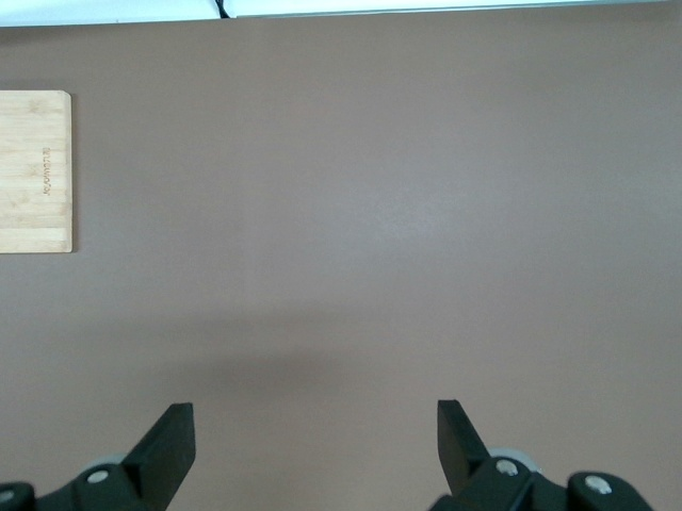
From the lens, the spot at pixel (469, 102) is about 24.3 inches away.
From where the picture was taken, the spot at pixel (409, 141) is about 24.3 inches away.
Taking depth into account, the spot at pixel (330, 455) and the spot at pixel (469, 102) are 22.5 inches apart.
The camera is separated from the spot at pixel (330, 455) by 24.4 inches.
Measured in 3D, the distance from the spot at pixel (506, 183) to the spot at pixel (396, 136) is 7.1 inches.
The estimated distance from the spot at pixel (409, 141) to the spot at pixel (622, 79) is 13.2 inches.
The depth of the spot at pixel (622, 79) is 24.3 inches.
The z-distance from the camera to the spot at pixel (506, 183) is 24.3 inches.
